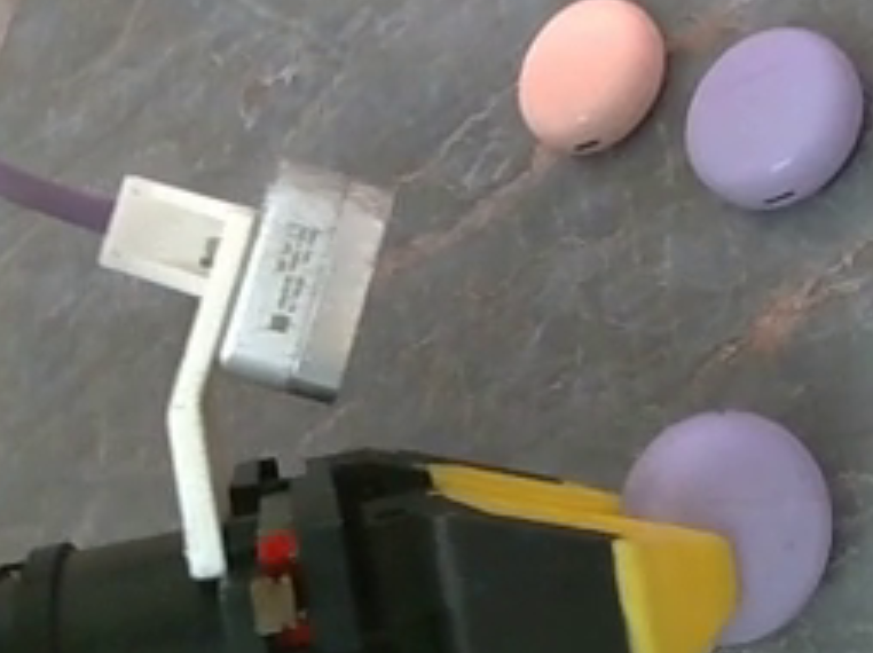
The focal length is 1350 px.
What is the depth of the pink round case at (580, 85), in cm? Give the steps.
Real size: about 5.0 cm
Edges: (532, 134), (649, 17)
Apparent size = sqrt((649 - 532)^2 + (134 - 17)^2) = 165 px
Distance from the camera = focal length * real size / apparent size = 1350 * 5.0 / 165 = 40.9 cm
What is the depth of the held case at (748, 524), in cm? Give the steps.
Real size: about 4.8 cm
Edges: (678, 424), (804, 604)
Apparent size = sqrt((804 - 678)^2 + (604 - 424)^2) = 220 px
Distance from the camera = focal length * real size / apparent size = 1350 * 4.8 / 220 = 29.5 cm
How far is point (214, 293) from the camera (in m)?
0.242
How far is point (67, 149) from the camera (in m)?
0.655
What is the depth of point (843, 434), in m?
0.315
